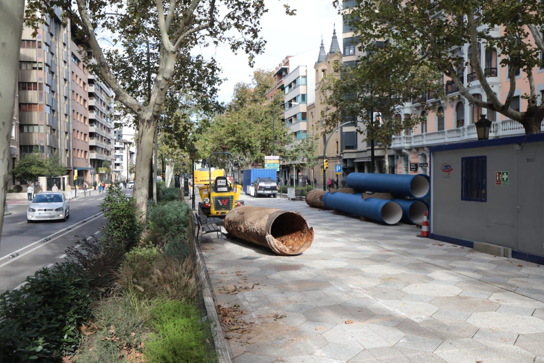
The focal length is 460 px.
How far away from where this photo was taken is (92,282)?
6449mm

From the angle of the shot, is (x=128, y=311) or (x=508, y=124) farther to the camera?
(x=508, y=124)

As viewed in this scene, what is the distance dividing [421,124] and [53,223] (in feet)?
104

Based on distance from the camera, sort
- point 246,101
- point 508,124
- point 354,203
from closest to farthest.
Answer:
point 354,203
point 508,124
point 246,101

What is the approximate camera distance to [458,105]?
36344 millimetres

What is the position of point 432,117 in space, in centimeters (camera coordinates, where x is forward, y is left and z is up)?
(3997, -1398, 558)

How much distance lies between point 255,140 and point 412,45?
35957mm

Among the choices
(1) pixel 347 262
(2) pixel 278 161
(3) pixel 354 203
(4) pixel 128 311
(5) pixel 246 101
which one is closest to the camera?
(4) pixel 128 311

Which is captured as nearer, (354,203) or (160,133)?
(354,203)

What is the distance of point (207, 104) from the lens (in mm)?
19359

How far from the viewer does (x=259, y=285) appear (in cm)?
822

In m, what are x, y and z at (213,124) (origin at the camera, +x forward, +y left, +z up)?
(54.22, 6.88, 6.69)

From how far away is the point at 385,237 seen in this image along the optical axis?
14352 mm

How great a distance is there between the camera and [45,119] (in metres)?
55.0

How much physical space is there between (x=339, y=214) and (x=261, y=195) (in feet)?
70.4

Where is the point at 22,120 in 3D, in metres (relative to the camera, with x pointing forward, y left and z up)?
(53.94, 29.44, 7.23)

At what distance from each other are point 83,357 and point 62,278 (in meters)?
1.02

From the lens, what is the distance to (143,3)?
44.0ft

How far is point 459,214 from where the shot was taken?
496 inches

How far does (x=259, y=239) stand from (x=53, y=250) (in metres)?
6.33

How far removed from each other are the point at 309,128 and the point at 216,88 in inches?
1888

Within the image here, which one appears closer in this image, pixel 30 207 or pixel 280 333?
pixel 280 333

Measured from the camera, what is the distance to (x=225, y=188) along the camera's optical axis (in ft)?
67.8
